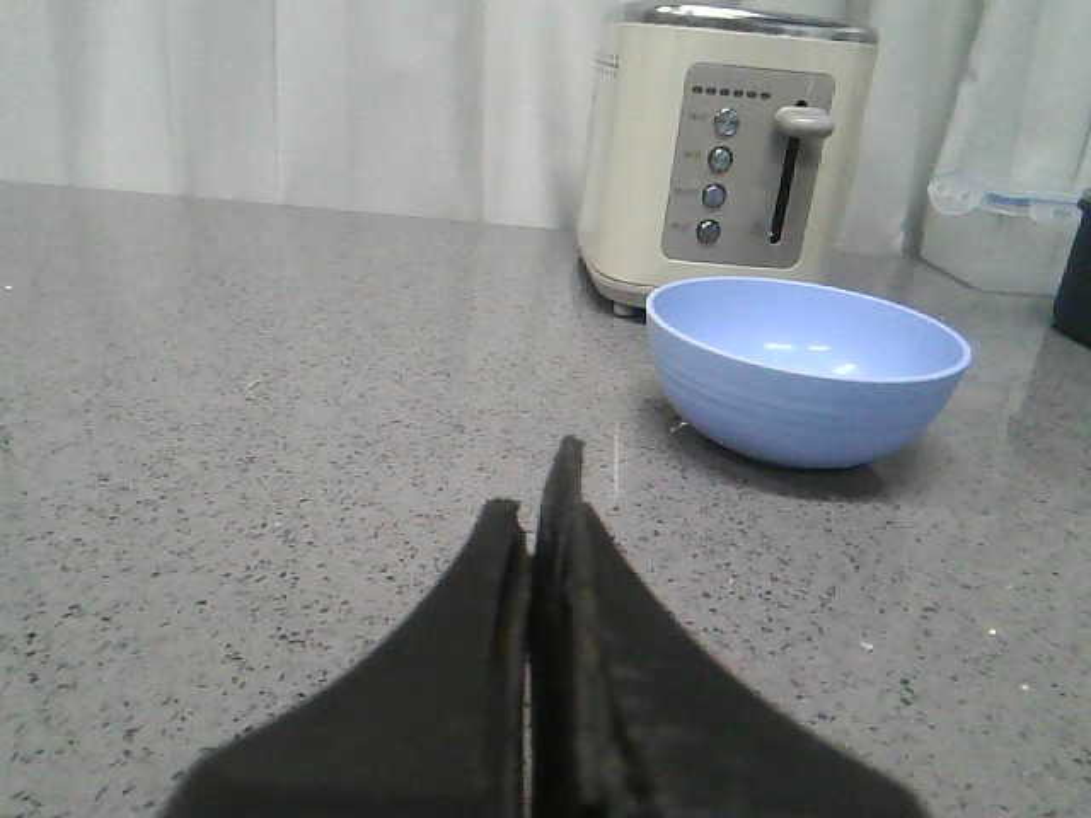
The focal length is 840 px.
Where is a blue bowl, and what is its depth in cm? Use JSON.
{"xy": [805, 375], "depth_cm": 30.3}
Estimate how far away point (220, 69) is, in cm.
69.3
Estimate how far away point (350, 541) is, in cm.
28.0
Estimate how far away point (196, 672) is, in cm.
22.0
